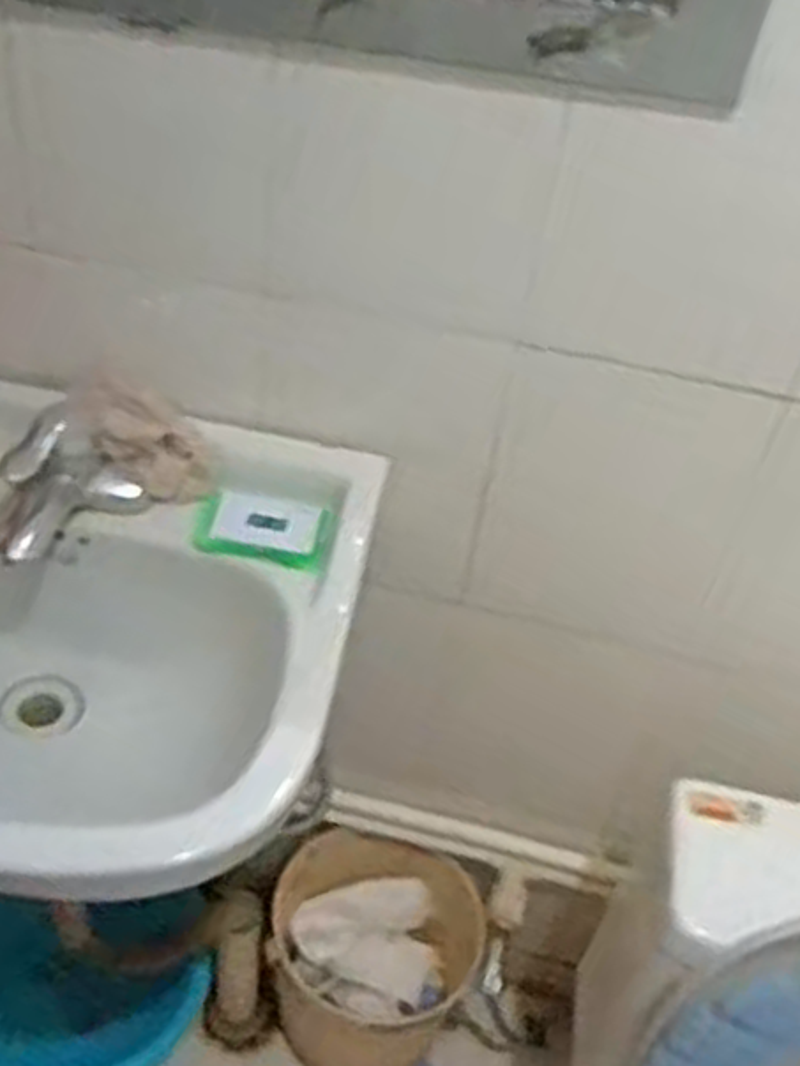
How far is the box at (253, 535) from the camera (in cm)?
104.0
